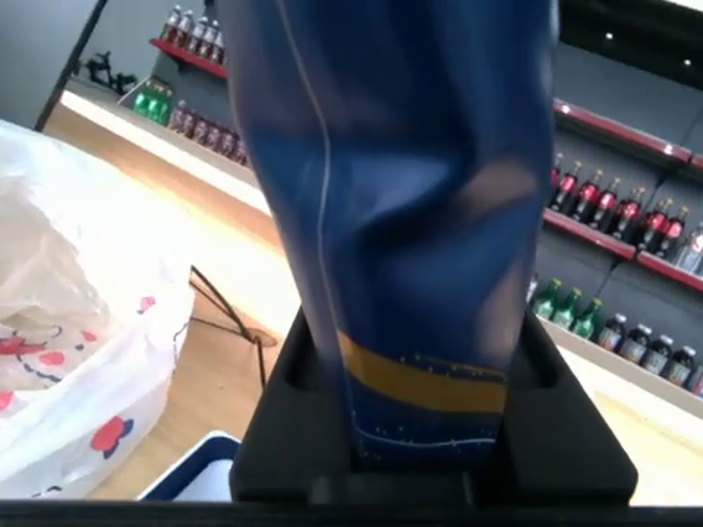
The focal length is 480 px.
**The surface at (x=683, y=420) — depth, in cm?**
Approx. 37.9 cm

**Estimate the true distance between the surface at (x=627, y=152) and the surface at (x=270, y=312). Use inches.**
Approx. 74.9 in

